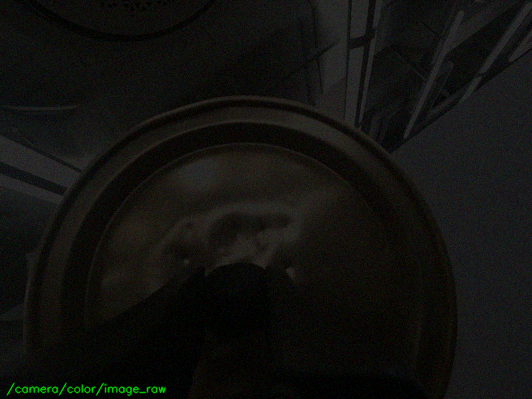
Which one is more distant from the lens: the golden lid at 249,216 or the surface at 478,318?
the surface at 478,318
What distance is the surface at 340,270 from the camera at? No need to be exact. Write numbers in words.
fourteen centimetres
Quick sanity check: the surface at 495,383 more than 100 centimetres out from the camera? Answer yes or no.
no
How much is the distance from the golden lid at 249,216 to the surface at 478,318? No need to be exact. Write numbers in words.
sixty-one centimetres
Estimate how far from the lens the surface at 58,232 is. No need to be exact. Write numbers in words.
fourteen centimetres
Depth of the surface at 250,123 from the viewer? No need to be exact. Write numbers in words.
fourteen centimetres
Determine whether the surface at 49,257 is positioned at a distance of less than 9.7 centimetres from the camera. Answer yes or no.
no
